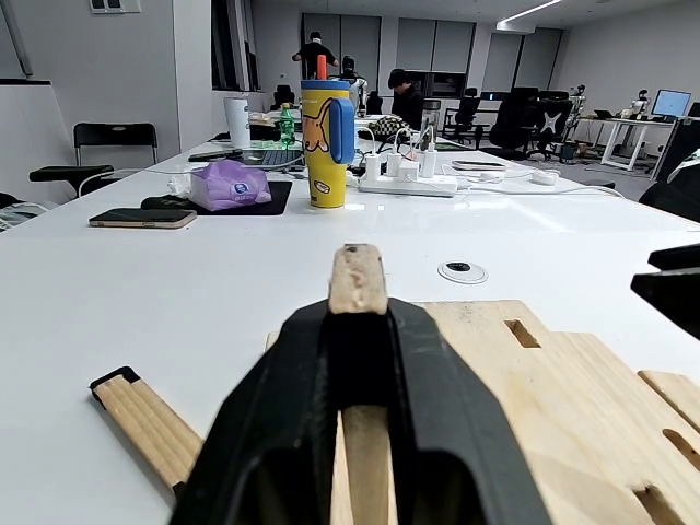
How distant is the wooden leg seen at (359, 278) from the point at (189, 278), in centimetres? Digits only.
=> 34.3
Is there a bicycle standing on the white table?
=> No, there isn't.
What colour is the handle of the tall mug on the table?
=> The mug's handle is blue.
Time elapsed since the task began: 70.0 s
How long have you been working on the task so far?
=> 70.0 seconds.
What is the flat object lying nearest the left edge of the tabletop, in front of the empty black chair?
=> A smartphone.
